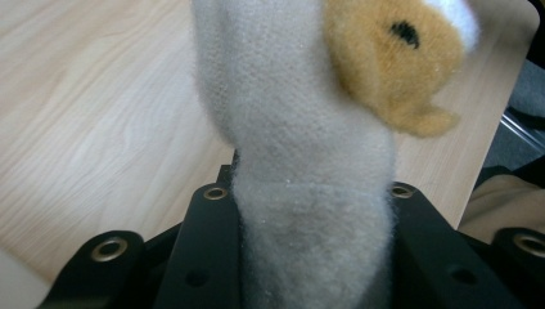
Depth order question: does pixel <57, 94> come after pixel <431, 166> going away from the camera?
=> no
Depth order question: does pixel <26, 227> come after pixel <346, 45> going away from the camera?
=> yes
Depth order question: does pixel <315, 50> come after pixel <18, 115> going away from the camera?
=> no
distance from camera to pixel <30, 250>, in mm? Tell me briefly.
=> 192 mm or so.
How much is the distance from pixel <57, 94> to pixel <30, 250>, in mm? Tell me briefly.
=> roughly 118 mm
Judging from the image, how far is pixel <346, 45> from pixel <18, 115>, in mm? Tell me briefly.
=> Just about 258 mm.
